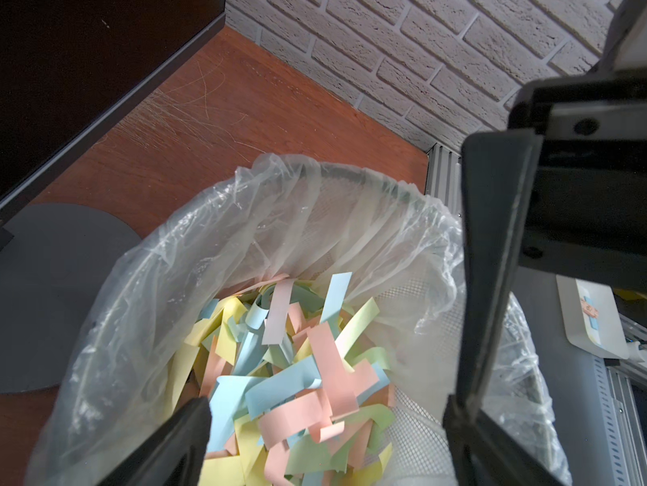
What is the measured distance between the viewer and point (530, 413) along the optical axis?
0.512 feet

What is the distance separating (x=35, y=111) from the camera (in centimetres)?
16.5

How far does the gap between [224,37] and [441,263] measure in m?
0.603

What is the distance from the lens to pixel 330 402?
19.9 centimetres

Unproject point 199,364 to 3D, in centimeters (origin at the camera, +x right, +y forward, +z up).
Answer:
(-10.3, 22.9, -9.5)

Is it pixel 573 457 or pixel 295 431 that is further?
pixel 573 457

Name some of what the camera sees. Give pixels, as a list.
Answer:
- clear plastic liner (199, 252)

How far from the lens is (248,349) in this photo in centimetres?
23.5

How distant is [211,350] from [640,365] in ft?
2.941

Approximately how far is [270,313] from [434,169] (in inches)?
19.56

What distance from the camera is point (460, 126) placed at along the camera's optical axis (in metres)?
0.581

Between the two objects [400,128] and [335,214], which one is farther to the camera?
[400,128]

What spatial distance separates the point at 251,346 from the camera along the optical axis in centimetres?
23.8

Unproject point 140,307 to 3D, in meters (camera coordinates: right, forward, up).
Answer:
(-0.076, 0.115, -0.025)

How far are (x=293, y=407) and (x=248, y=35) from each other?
2.122 ft

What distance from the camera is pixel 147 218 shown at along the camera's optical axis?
0.364 metres

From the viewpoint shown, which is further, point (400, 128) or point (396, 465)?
point (400, 128)

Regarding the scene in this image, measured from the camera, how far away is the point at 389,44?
0.510 m
